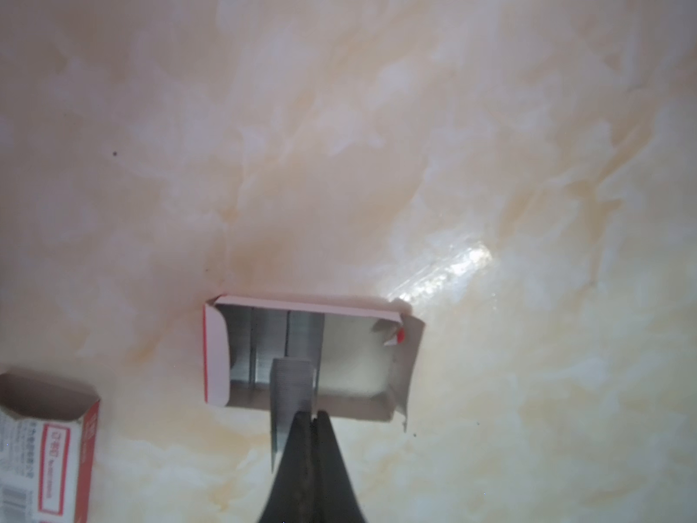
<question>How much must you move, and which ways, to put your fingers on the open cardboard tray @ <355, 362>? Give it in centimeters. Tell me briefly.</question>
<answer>Estimate: 1.9 cm right, 0.3 cm up and 2.4 cm forward.</answer>
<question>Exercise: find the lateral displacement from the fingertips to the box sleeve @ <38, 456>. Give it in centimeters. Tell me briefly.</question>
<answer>Approximately 10.4 cm left.</answer>
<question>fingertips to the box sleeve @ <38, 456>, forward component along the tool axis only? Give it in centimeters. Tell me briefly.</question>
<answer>0.9 cm more.</answer>
